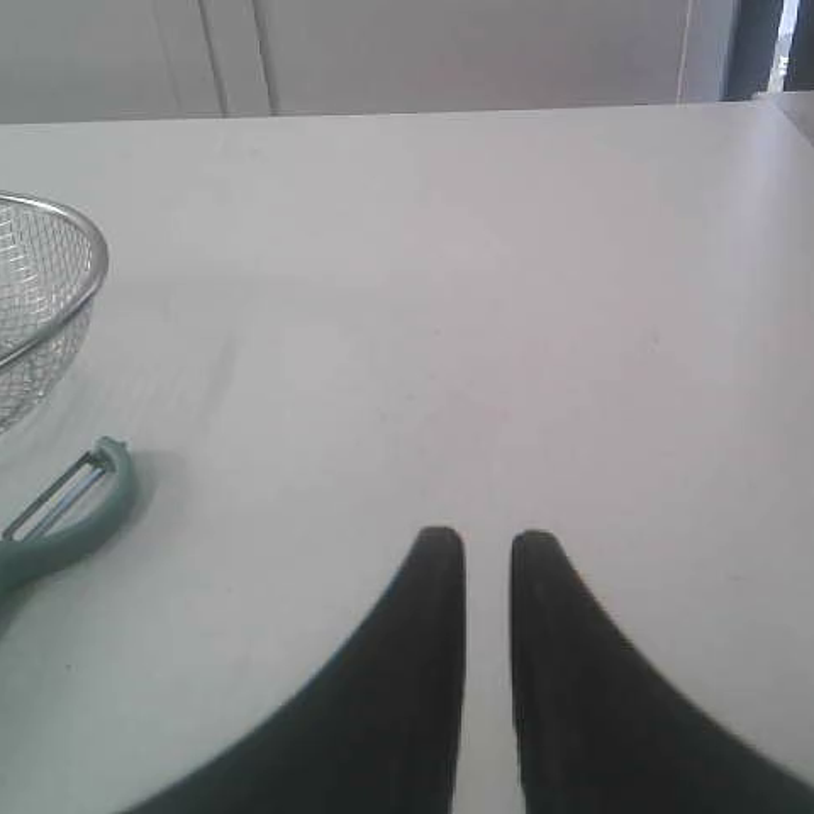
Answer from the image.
Input: Can you see if the peeler located at <31, 550> is left of the fingertips? Reply YES or NO.
Output: YES
Input: Can you see if the basket located at <22, 258> is left of the fingertips? Reply YES or NO.
Output: YES
Input: How far must the jaws travel forward to reach the level of the peeler located at <31, 550>? Reply in plain English.
Output: The approach depth from the fingertips to the peeler located at <31, 550> is about 17.2 cm.
Input: How far does the hand need to go straight ahead to be even with the basket located at <22, 258>? Reply in plain English.
Output: Along where the gripper points, the separation between its tips and the basket located at <22, 258> is 33.3 cm.
